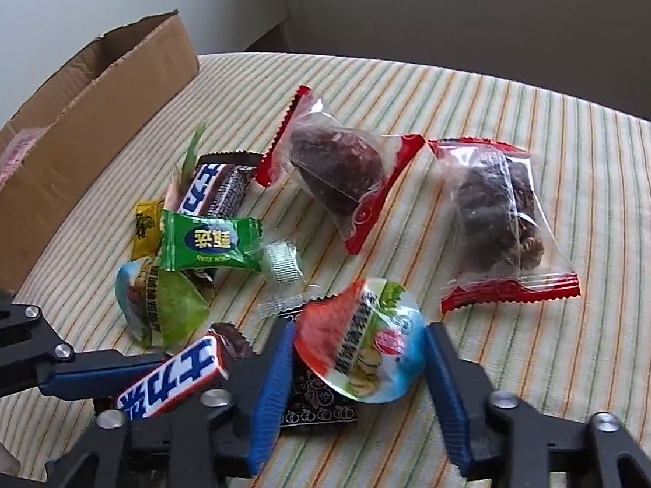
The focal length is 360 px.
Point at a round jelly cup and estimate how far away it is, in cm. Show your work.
Location: (364, 338)
Opposite edges: (313, 372), (422, 316)
Size in the image = √((422 - 313)² + (372 - 316)²) = 123 px
Actual size ≈ 4.0 cm
Distance = focal length · actual size / size in the image = 360 · 4.0 / 123 = 11.7 cm
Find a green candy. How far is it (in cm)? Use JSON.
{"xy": [204, 242], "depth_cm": 14.0}
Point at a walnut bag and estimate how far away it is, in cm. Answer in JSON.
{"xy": [499, 216], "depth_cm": 12.3}
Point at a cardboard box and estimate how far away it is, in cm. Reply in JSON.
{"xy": [79, 151], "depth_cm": 19.2}
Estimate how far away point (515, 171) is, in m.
0.130
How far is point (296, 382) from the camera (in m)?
0.115
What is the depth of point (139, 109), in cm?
23.3
